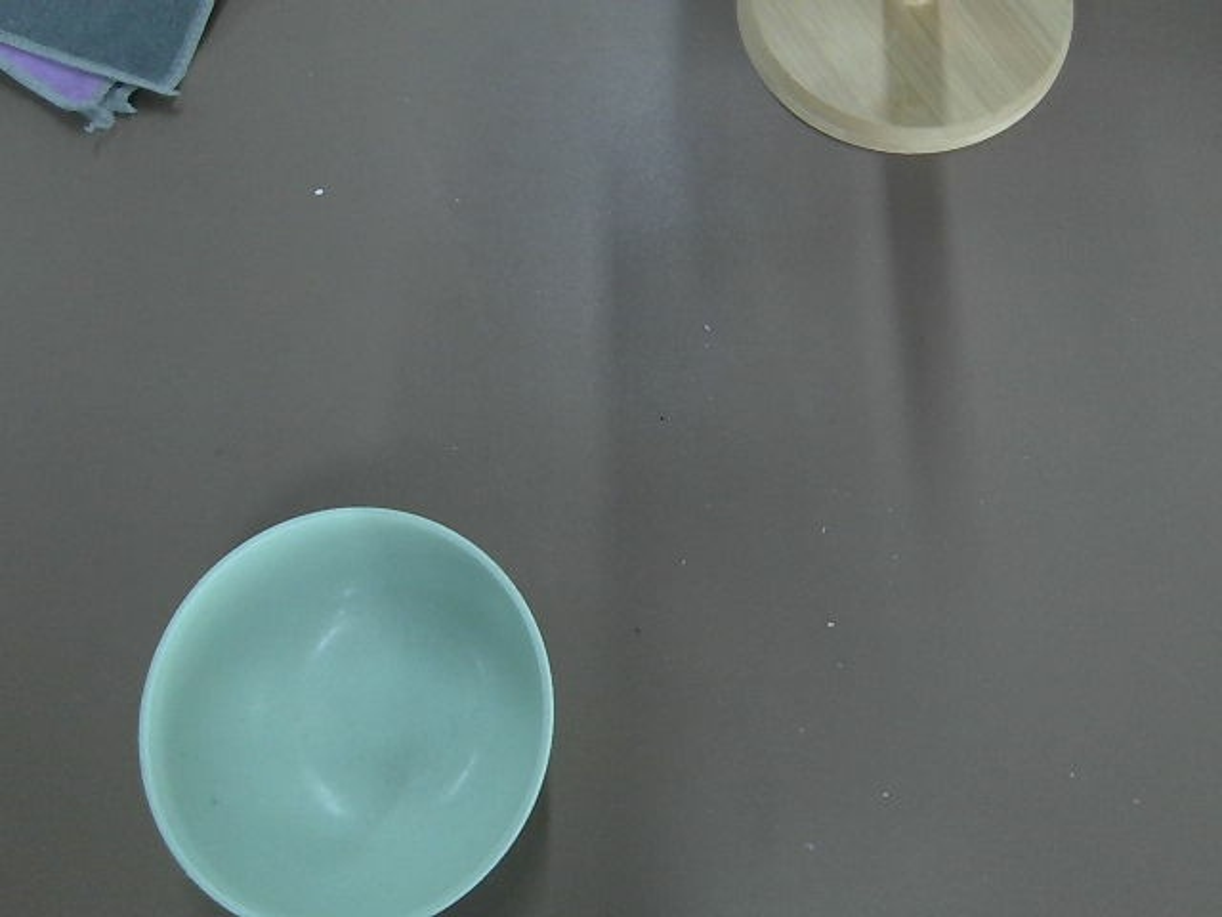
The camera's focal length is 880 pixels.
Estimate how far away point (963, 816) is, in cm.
32.6
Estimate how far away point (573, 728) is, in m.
0.34
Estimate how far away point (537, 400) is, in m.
0.37
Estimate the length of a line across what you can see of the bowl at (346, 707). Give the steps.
Real span ≈ 13.5 cm
Opposite edges: (140, 712), (552, 712)
Apparent span = 552 - 140 = 412 px
